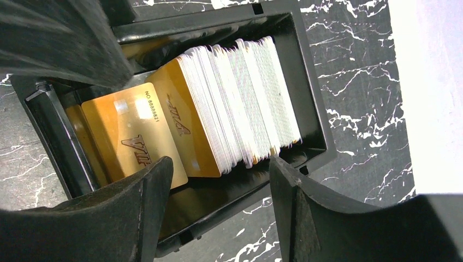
Question: In a per-half count of items, which half's total, left or right, does the gold VIP card @ <124, 114> not add to? Return JSON.
Answer: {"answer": "right"}

Question: If the gold VIP card @ <124, 114> slid sideways at a constant speed, which way, left or right, would get it out of the photo later? Return JSON.
Answer: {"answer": "right"}

